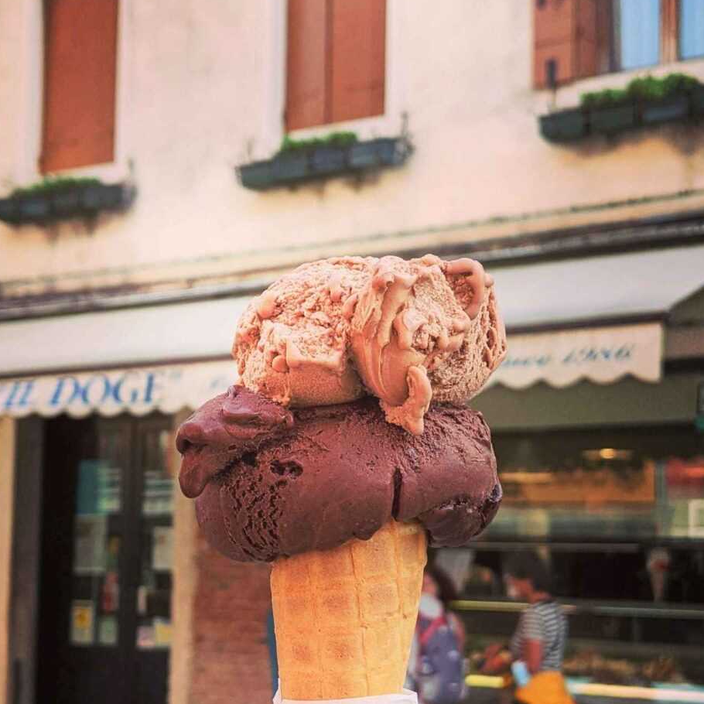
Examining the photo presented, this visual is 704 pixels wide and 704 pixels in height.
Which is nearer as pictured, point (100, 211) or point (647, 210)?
point (647, 210)

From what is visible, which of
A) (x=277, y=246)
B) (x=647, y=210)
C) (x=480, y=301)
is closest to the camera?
(x=480, y=301)

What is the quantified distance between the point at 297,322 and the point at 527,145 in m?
4.83

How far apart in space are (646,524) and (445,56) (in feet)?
10.1

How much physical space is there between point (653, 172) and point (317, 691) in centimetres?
475

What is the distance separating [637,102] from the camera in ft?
20.0

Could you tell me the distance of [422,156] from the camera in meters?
6.87

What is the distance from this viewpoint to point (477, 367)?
209cm

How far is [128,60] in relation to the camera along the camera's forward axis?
315 inches

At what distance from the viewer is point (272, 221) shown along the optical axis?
24.2 feet

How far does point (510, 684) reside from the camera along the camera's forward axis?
23.3ft

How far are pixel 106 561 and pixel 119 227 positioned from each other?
251 cm

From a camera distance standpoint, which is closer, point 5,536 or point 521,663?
point 521,663

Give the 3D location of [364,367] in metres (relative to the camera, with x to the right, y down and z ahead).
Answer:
(0.02, 0.03, 1.91)

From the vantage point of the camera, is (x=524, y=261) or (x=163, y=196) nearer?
(x=524, y=261)

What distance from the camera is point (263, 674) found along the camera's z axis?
285 inches

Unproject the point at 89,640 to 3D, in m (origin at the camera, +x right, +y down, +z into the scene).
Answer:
(-1.98, 2.17, 8.50)

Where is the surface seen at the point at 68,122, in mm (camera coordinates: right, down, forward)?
(-2087, -1689, 8354)

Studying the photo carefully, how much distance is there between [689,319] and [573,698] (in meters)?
2.36

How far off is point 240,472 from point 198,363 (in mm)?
4227

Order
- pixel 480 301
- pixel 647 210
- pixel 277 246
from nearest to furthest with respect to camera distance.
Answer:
1. pixel 480 301
2. pixel 647 210
3. pixel 277 246

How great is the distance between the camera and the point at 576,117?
6277 mm

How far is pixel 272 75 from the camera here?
7440 millimetres
